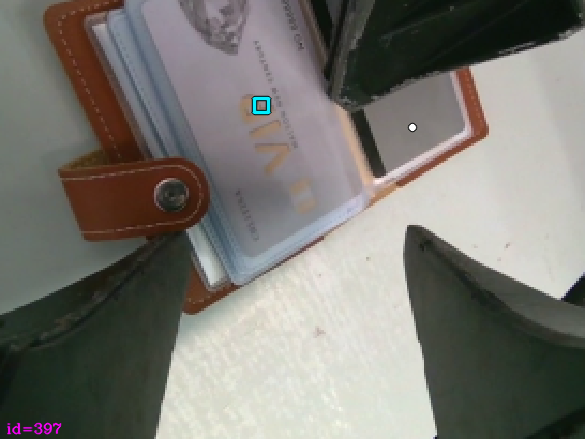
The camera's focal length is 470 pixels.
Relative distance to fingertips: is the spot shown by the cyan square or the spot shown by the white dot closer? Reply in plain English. Pretty sure it's the spot shown by the cyan square.
